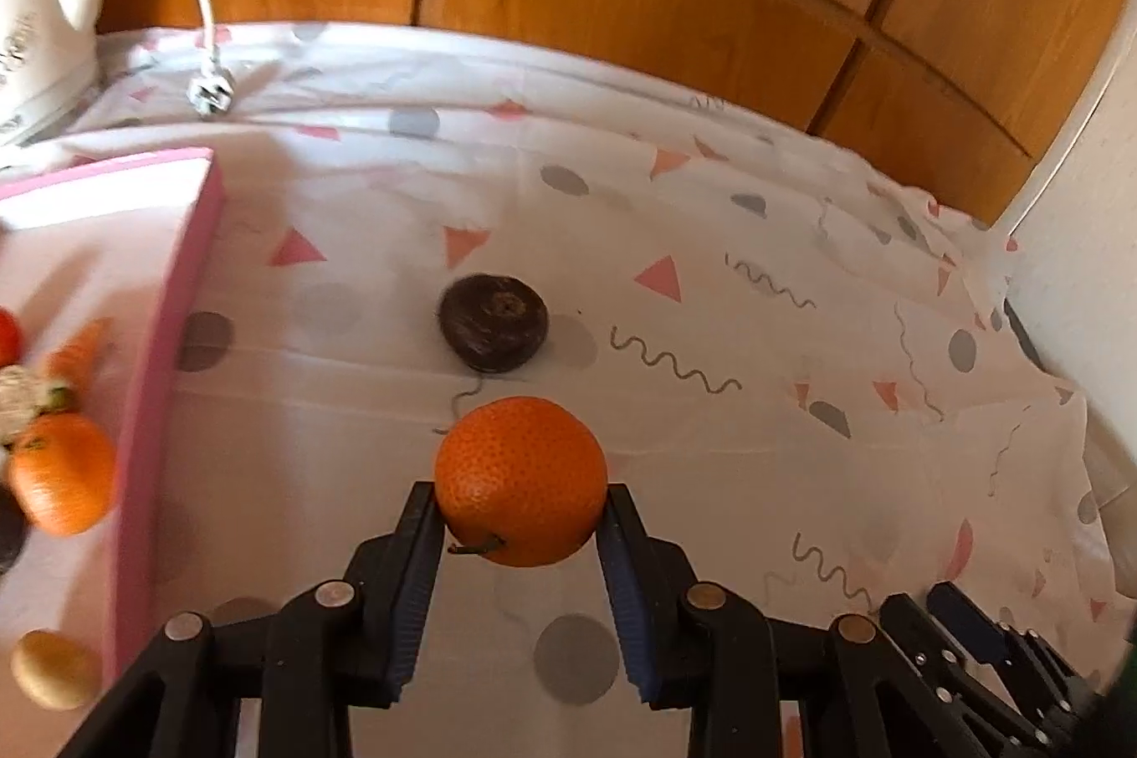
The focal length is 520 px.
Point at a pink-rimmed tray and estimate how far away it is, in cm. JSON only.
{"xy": [163, 322], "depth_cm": 15.3}
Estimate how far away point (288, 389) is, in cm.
17.8
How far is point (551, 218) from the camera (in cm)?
26.8
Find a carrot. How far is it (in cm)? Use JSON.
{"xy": [79, 347], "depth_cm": 14.3}
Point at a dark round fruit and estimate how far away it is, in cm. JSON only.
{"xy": [494, 322], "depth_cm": 19.5}
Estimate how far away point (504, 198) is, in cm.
27.0
